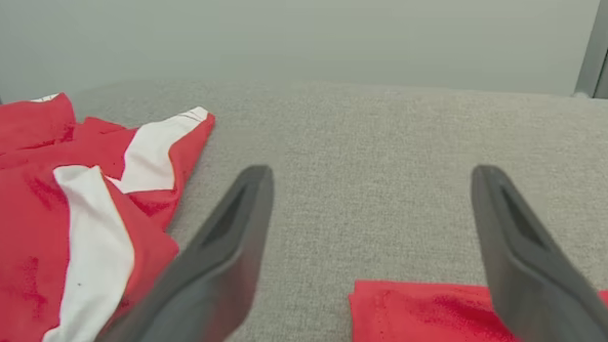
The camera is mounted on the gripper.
Give me the range from the camera to the surface at (149, 195). Round it. Say it as you would aloud.
thirty centimetres
Give me the range from the camera to the surface at (175, 67). Round it. Say it as you would aloud.
eighty-one centimetres
Give me the range from the camera to the surface at (345, 185). Round it. Say it as you would aloud.
thirty-two centimetres
Give me the range from the camera to the surface at (130, 151). Round it. Say it as you would aloud.
thirty-five centimetres
Give me the range from the camera to the surface at (32, 69). Round it. Say it as you would aloud.
eighty-seven centimetres
Give me the range from the camera to the surface at (24, 87). Round it. Say it as you would aloud.
eighty-nine centimetres
Let me know the depth of the surface at (391, 32). Round it. Say it as you would aloud.
seventy-two centimetres
Distance of the surface at (24, 87) relative to the surface at (130, 151)? Round it. Say it as you would aloud.
sixty-six centimetres
